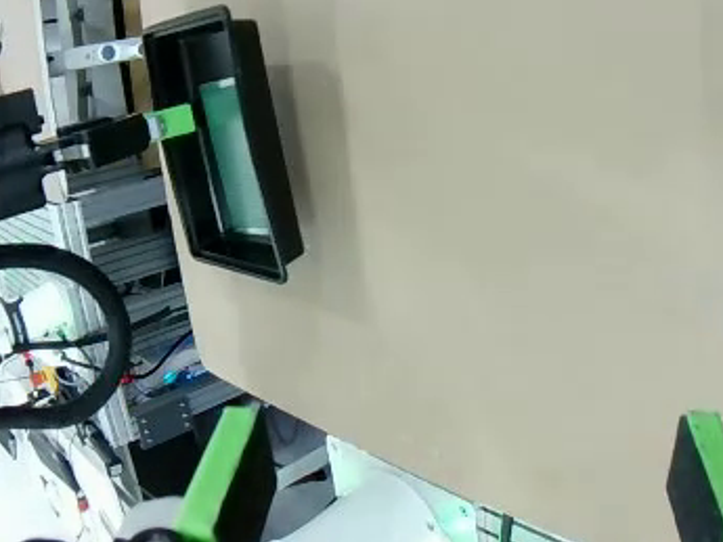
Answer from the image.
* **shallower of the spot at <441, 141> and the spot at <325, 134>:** The spot at <441, 141>.
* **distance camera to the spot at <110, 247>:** 219 centimeters.
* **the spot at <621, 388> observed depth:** 39 centimeters.
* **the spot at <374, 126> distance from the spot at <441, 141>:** 6 centimeters.
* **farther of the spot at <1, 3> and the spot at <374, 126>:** The spot at <1, 3>.
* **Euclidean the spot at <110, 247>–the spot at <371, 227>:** 185 centimeters.
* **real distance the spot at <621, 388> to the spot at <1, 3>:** 172 centimeters.
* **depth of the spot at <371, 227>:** 51 centimeters.
